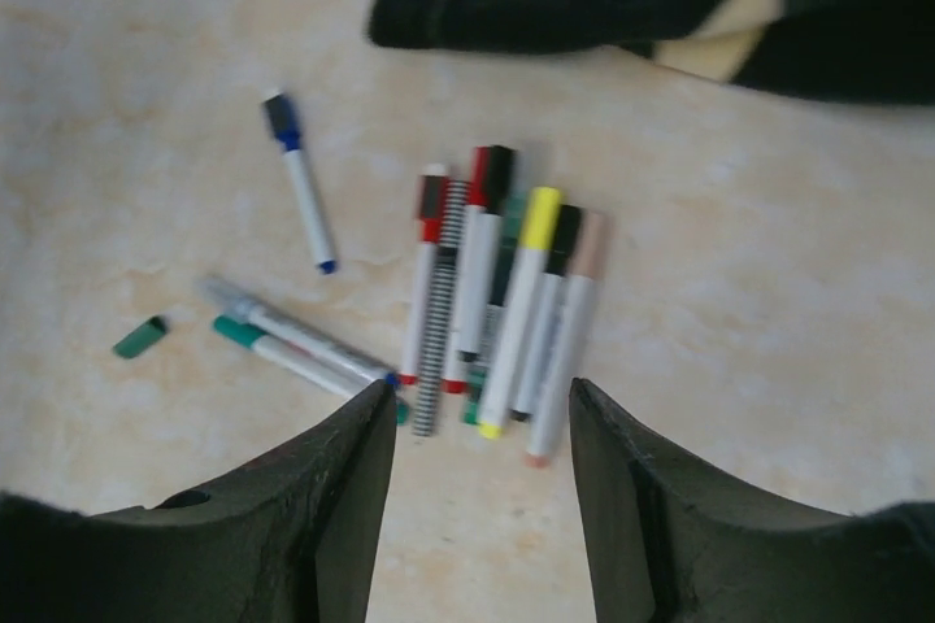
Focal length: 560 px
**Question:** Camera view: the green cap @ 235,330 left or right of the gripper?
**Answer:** Left

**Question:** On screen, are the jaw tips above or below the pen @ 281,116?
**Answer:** Below

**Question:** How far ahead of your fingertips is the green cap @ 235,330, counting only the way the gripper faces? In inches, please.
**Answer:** 4.3 in

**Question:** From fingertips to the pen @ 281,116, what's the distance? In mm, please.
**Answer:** 231 mm

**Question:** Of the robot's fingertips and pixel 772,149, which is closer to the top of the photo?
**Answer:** Pixel 772,149

